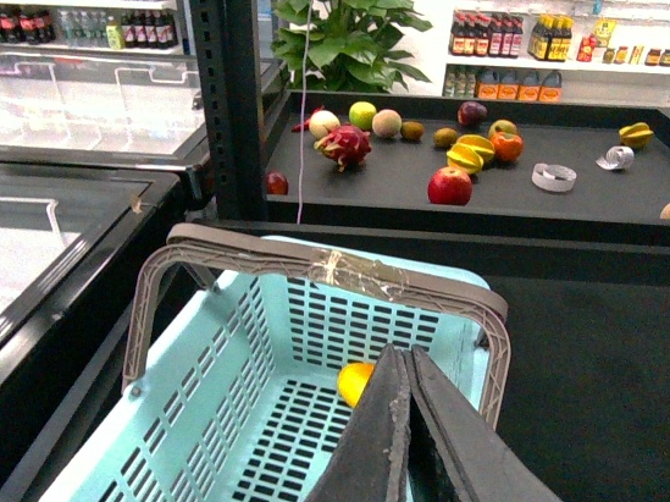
Q1. Locate the turquoise basket and estimate the distance from the camera (inches). Write none for anything that's not in the picture.
A1. x=203, y=458, 19.1 inches

Q2. Need depth of the spot at x=250, y=441 from the camera.
A2. 22.3 inches

Q3. I need to know: is the spot at x=169, y=458 nearer the camera than the spot at x=57, y=236 is?
A3. yes

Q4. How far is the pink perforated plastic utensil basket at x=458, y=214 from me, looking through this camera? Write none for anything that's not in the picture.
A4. none

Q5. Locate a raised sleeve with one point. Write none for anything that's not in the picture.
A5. none

